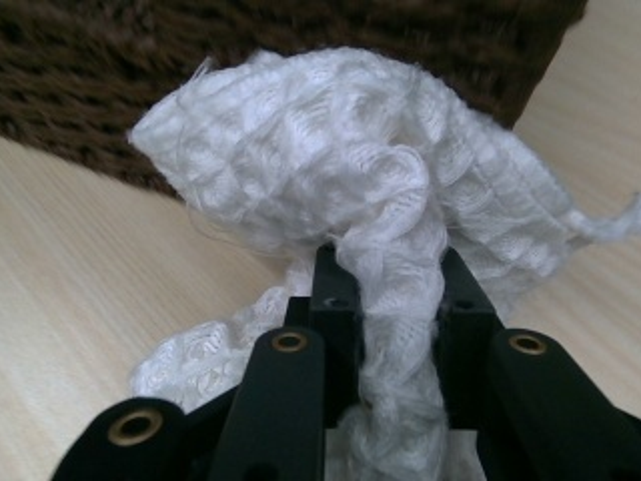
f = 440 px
### What is the distance between the camera and the cloth at (317, 151) in centimeters? Round it.
8 centimetres.

### Camera-to-basket wall at (27, 69) range in centimeters? Round it.
14 centimetres.

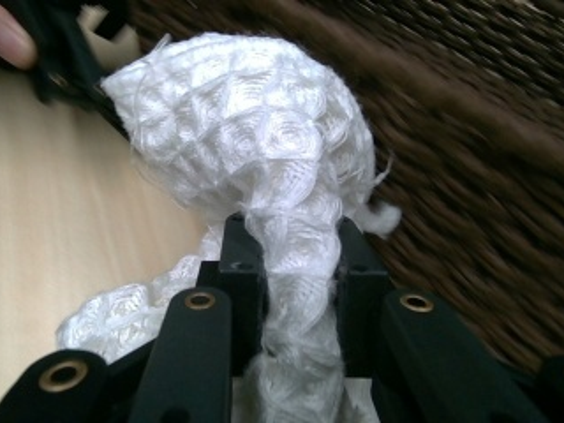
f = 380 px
### What is the distance between the camera and the cloth at (245, 133) in centimeters? Round it.
9 centimetres.

### Camera-to-spot at pixel (358, 43) range in centimeters? Round it.
11 centimetres.

